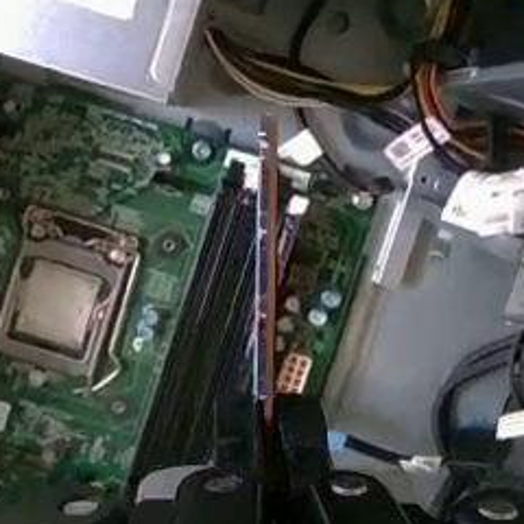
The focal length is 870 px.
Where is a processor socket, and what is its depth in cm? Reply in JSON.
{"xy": [73, 271], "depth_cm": 37.0}
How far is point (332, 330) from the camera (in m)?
0.376
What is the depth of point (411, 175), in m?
0.378
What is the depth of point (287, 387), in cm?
36.6
